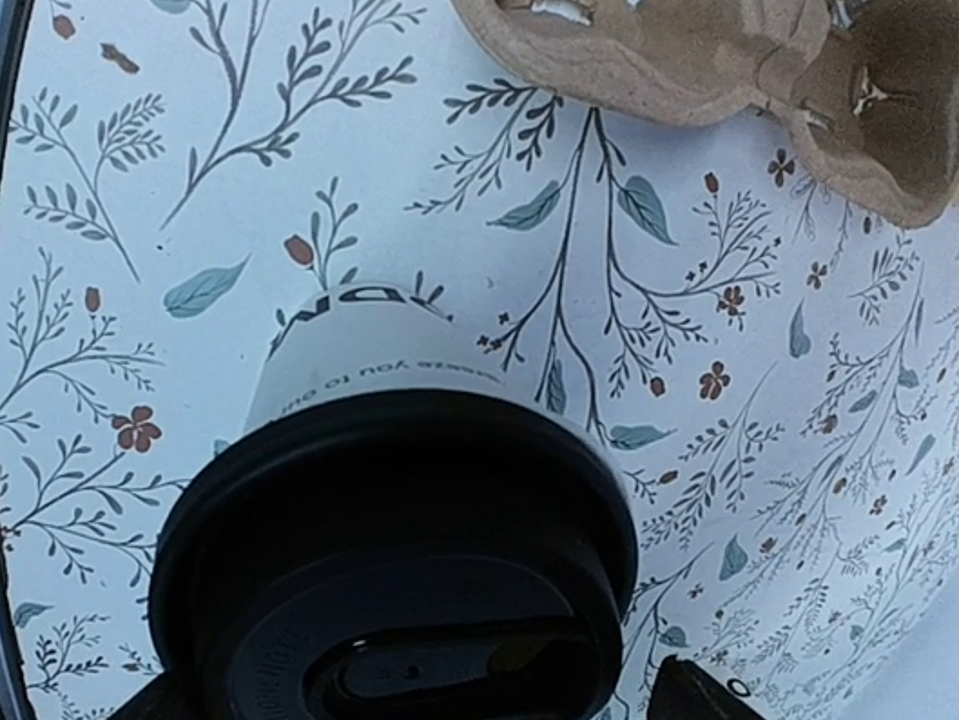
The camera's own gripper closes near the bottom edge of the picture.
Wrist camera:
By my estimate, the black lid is 78 mm from the camera.
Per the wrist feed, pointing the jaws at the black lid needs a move up.
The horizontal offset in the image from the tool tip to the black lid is 4 mm to the left.
